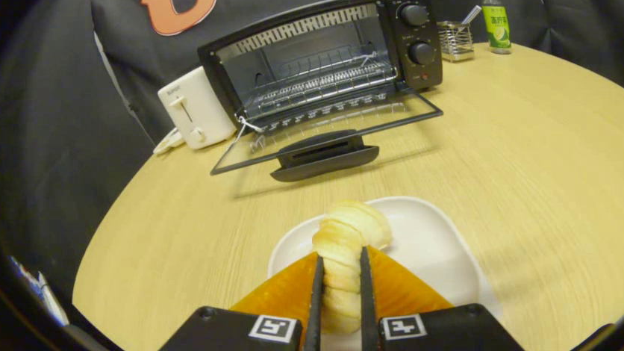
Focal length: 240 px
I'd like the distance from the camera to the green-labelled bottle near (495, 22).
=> The camera is 0.316 m from the green-labelled bottle near (495, 22).
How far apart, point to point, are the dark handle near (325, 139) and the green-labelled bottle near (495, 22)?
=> Roughly 0.529 m in a straight line.
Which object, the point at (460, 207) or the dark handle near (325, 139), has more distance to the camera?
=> The dark handle near (325, 139) lies farther out.
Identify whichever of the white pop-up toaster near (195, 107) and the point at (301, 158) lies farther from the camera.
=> The white pop-up toaster near (195, 107) is farther.
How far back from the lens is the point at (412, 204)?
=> 0.180 m or so.
